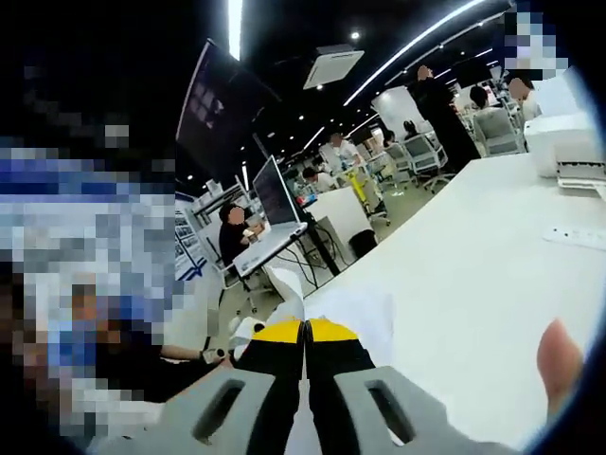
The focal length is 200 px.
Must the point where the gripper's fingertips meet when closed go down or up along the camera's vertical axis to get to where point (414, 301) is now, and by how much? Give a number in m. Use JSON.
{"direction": "down", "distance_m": 0.071}

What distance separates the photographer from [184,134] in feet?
2.437

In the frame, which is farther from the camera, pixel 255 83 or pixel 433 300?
pixel 255 83

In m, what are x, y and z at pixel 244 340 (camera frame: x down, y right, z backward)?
(0.175, -0.093, -0.270)

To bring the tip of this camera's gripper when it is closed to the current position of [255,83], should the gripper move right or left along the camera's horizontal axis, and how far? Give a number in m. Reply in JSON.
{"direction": "left", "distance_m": 0.152}

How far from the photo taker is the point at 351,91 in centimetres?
399.8

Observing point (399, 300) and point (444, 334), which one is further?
point (399, 300)

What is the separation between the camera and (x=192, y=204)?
4.440 meters

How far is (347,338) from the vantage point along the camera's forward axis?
3.34 inches

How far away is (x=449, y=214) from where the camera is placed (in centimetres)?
45.9

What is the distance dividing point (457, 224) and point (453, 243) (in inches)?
3.28

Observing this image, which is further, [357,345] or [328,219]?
[328,219]

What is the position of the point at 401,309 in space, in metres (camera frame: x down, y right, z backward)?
(0.139, 0.170, -0.300)

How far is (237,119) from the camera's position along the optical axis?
0.572 metres

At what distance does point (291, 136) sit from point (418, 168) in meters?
3.491

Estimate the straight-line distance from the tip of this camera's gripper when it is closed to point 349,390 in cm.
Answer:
8.0

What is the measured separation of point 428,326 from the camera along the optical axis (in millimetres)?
232

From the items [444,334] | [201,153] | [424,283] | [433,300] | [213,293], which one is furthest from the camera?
[213,293]

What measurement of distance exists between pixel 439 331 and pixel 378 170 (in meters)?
4.627

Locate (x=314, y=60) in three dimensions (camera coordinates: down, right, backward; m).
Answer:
(-2.412, 0.155, -2.058)

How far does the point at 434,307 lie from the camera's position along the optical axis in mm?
256

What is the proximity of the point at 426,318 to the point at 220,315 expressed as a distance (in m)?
3.015

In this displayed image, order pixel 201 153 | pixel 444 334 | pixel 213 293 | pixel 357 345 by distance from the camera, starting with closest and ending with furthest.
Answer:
pixel 357 345 → pixel 444 334 → pixel 201 153 → pixel 213 293

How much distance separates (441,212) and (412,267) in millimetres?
250

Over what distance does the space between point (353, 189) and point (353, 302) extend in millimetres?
1845

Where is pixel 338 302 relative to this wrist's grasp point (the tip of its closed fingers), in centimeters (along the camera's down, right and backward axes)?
(10.9, 6.7, -29.7)

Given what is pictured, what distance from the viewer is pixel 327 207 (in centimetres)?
200.1
